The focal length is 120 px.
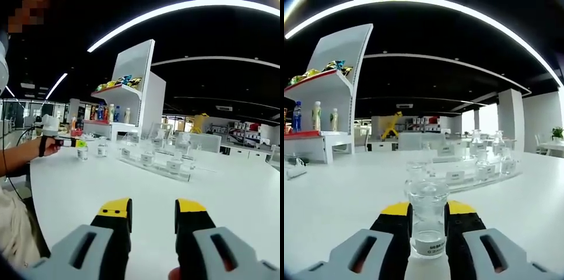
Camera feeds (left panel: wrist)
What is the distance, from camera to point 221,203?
222 millimetres

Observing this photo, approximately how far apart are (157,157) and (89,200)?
11.74 inches

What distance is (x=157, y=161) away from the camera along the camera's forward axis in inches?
17.53

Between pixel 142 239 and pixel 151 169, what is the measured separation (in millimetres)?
316

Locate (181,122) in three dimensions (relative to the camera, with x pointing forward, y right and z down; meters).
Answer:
(5.135, 1.809, -0.758)

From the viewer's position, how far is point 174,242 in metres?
0.128

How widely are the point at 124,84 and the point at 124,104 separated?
0.299 meters

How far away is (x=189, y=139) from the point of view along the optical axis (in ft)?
1.424

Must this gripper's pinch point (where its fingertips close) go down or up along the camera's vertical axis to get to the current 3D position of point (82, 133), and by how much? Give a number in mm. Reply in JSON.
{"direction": "up", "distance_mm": 116}

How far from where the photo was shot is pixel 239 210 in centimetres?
17.8

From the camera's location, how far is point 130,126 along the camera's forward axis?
1.272 metres

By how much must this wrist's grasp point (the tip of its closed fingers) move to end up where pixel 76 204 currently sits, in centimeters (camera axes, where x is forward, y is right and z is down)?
(6.9, -15.6, 6.8)

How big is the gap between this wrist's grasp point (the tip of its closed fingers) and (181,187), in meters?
0.229

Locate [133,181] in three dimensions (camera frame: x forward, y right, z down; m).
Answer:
(0.348, -0.021, 0.120)

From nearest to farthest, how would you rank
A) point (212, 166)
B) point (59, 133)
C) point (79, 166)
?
point (79, 166), point (212, 166), point (59, 133)

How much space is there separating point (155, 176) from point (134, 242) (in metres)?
0.279

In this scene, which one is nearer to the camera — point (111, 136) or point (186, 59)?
point (111, 136)

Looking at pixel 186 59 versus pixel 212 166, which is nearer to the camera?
pixel 212 166

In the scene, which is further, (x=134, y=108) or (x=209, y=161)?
(x=134, y=108)

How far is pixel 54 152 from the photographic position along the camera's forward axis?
38.9 centimetres

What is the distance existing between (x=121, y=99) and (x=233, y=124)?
5.635 metres

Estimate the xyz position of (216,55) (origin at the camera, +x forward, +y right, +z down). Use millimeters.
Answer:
(1924, 1666, -1963)

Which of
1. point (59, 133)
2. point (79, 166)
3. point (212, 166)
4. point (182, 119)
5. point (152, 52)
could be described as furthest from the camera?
point (182, 119)

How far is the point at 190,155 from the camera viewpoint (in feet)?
1.321

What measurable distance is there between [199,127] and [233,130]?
150.98 inches

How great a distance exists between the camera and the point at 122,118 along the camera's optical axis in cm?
143.8

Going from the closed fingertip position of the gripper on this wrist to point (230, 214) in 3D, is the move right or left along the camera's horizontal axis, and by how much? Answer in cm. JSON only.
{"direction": "right", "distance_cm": 16.0}
